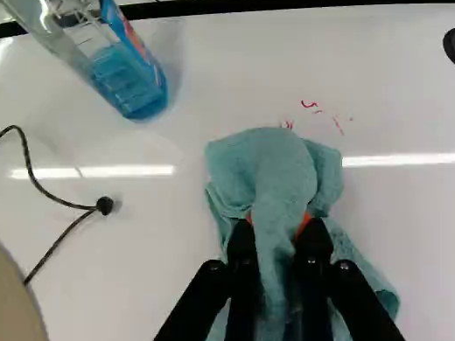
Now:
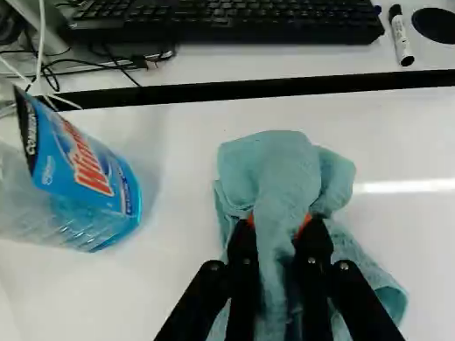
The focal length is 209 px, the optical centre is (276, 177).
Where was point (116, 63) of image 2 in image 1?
out of view
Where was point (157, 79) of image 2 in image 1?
out of view
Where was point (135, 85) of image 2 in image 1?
[154, 0]
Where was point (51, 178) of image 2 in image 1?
[114, 23]
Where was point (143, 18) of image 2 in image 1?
out of view
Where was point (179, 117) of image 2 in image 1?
[195, 26]
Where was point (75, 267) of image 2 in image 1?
[119, 135]
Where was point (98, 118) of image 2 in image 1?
hidden
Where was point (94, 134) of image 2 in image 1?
hidden
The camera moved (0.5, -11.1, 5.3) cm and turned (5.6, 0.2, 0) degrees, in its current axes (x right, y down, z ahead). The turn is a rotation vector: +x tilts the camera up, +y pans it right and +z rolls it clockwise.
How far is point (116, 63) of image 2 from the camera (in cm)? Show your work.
Match in image 1: out of view, so can't triangulate
Estimated depth: about 27.6 cm
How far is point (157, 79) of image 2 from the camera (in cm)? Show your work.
Match in image 1: out of view, so can't triangulate
Estimated depth: about 28.1 cm
